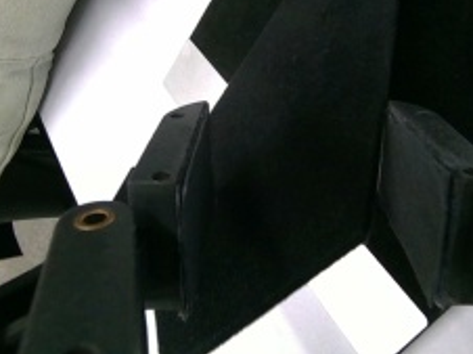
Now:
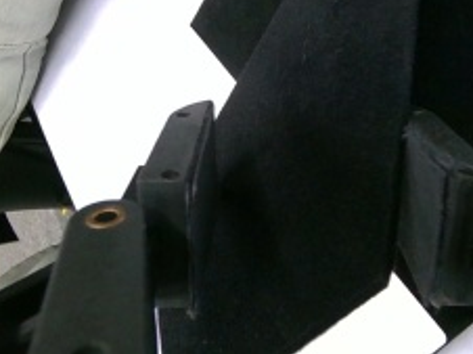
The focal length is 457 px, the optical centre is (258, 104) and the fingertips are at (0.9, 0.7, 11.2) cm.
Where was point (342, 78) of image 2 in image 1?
[328, 73]
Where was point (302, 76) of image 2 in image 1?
[292, 72]
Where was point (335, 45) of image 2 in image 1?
[323, 46]
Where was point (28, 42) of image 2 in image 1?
[35, 57]
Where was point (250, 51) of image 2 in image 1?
[244, 55]
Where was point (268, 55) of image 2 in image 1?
[261, 57]
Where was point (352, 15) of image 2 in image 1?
[338, 21]
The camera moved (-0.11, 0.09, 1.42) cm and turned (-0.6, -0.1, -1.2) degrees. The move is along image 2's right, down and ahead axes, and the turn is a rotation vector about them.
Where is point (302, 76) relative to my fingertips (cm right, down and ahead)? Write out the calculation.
Match in image 1: (292, 72)
Lens distortion: small
Corrected for the turn = (292, 72) rotated by (0.6, 0.1, 1.2) degrees = (294, 68)
Parallax in x = 294 - 302 = -8 px, too small to triangulate
Estimated depth: about 11.0 cm
Right of the camera = (x - centre x) * depth / focal length = (302 - 258) * 11.0 / 457 = 1.1 cm
Down from the camera = (y - centre y) * depth / focal length = (76 - 104) * 11.0 / 457 = -0.7 cm
From the fingertips = (right, down, depth) - fingertips = (1.1, -0.7, 11.0) - (0.9, 0.7, 11.2) = (0.2, -1.4, -0.2) cm
Between the fingers? maybe
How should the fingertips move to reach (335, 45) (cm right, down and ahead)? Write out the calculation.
Match in image 1: (323, 46)
Lens distortion: too large to triangulate
Estimated depth: about 10.9 cm
Right of the camera = (x - centre x) * depth / focal length = (335 - 258) * 10.9 / 457 = 1.8 cm
Down from the camera = (y - centre y) * depth / focal length = (45 - 104) * 10.9 / 457 = -1.4 cm
From the fingertips = (right, down, depth) - fingertips = (1.8, -1.4, 10.9) - (0.9, 0.7, 11.2) = (0.9, -2.1, -0.3) cm
Between the fingers? no
